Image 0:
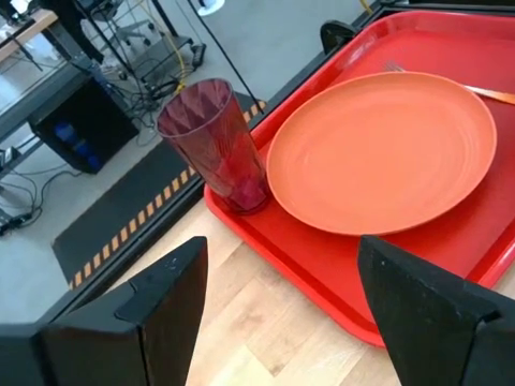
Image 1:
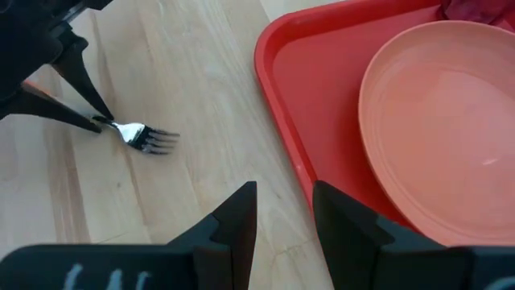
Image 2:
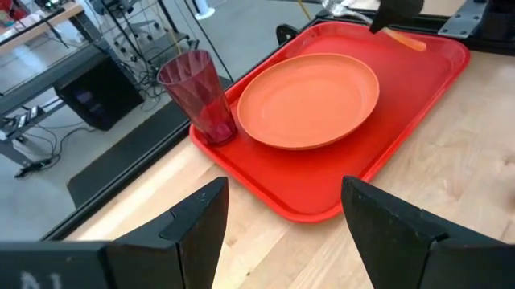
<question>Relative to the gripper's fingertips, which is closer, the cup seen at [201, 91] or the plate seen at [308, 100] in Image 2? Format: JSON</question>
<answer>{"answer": "cup"}</answer>
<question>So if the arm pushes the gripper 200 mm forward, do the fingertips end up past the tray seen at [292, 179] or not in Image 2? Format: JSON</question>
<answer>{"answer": false}</answer>
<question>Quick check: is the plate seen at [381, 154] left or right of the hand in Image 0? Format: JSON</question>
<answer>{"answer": "right"}</answer>
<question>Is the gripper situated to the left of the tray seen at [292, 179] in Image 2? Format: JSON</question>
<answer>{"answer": true}</answer>
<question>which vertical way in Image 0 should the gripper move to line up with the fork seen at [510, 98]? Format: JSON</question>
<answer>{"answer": "up"}</answer>
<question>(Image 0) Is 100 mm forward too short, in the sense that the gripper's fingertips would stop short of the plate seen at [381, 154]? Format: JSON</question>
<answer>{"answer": true}</answer>
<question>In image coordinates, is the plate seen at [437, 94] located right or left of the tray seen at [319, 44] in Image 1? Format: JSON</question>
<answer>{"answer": "right"}</answer>
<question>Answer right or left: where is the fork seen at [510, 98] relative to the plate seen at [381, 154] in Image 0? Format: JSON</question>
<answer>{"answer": "right"}</answer>
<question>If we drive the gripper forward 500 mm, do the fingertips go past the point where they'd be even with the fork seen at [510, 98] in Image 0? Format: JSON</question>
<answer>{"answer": true}</answer>
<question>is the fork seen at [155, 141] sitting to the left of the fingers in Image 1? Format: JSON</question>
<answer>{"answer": true}</answer>
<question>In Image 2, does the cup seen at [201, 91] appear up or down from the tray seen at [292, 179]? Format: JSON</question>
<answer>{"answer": "up"}</answer>
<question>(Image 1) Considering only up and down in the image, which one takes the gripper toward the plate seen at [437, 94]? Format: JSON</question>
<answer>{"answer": "up"}</answer>
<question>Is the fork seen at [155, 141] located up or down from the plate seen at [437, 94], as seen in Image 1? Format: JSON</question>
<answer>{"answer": "down"}</answer>
